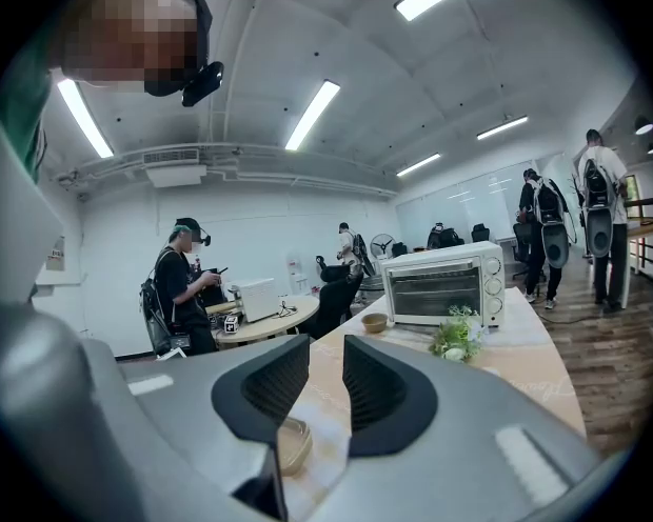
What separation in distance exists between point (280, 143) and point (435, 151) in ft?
13.61

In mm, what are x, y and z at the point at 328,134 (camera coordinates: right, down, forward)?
(37, -2641, 2796)

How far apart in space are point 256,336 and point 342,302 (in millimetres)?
751

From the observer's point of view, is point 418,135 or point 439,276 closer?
point 439,276

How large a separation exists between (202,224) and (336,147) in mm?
3321

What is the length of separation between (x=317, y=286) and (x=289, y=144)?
2.64m

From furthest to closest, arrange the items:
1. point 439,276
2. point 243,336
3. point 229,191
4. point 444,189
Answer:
point 444,189 → point 229,191 → point 243,336 → point 439,276

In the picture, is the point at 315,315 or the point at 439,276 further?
the point at 315,315

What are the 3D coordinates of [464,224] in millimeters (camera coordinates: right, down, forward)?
(3633, -942, 3363)

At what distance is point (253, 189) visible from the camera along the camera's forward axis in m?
2.87

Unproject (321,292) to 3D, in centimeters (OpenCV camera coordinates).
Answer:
(-3.5, 22.8, 115.7)

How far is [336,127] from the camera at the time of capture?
2653 mm

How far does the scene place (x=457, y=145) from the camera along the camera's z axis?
2.92 m

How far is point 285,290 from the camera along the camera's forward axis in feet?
9.90

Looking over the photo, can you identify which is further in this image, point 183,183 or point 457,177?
point 457,177

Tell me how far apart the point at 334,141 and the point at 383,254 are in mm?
3095

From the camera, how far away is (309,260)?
3.33 meters

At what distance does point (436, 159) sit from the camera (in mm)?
3489

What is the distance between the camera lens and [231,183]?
2646mm

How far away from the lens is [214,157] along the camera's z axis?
200.0 cm

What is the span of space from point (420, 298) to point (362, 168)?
4.66m

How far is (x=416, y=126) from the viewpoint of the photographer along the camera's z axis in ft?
8.99

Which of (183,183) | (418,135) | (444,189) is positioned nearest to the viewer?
(183,183)
